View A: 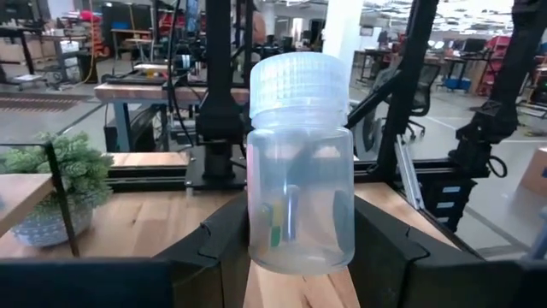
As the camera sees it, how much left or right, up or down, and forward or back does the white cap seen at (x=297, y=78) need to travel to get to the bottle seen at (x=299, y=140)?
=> 0.001 metres to the right, 0.019 metres down, 0.003 metres back.
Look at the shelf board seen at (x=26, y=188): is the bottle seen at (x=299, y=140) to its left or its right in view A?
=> Right.
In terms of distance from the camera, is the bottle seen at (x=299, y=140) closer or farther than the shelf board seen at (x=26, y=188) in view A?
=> Closer.
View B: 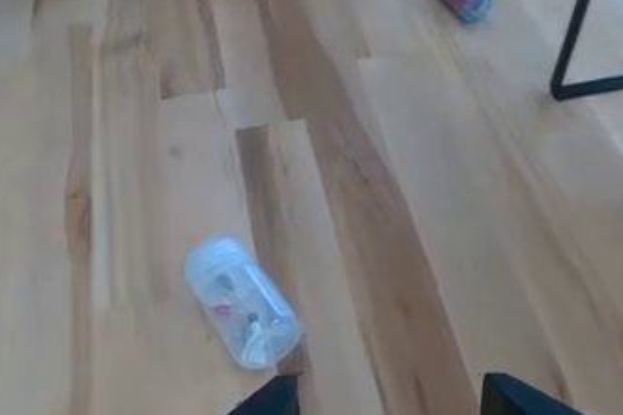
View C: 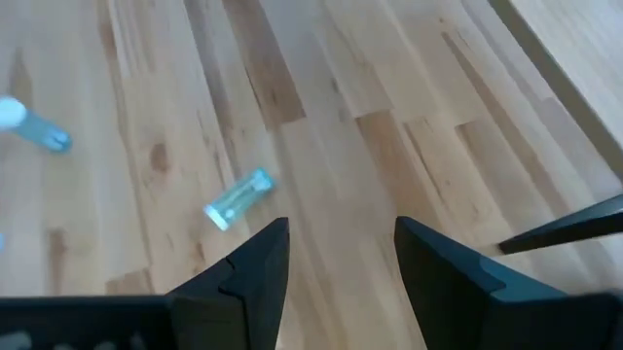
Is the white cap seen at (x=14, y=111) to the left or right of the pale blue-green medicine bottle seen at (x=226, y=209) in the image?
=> Left.
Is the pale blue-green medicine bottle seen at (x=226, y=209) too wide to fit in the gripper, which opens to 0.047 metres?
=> Nope.
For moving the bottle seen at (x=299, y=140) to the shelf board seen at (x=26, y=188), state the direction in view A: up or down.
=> Down.
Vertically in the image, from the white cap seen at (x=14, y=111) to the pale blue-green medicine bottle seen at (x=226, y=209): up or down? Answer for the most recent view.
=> Down.
